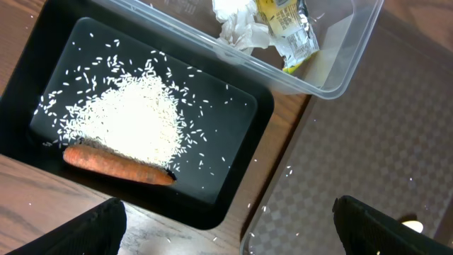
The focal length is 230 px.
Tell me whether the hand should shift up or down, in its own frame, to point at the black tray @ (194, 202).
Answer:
It's down in the gripper's frame.
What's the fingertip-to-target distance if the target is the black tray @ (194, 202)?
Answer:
Something like 22.3 cm.
